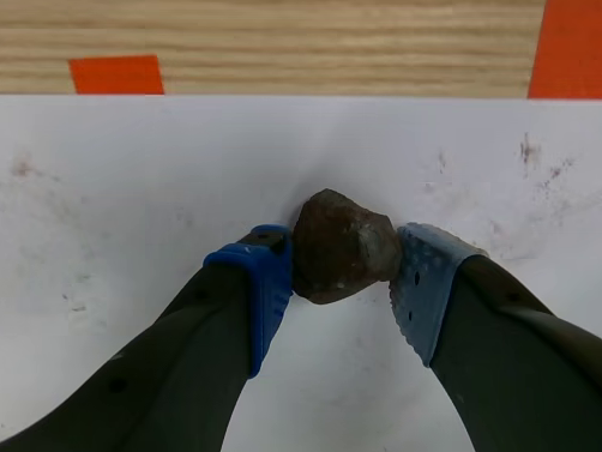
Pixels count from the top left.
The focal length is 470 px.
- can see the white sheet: yes
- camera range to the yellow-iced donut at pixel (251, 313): no yellow-iced donut in this image
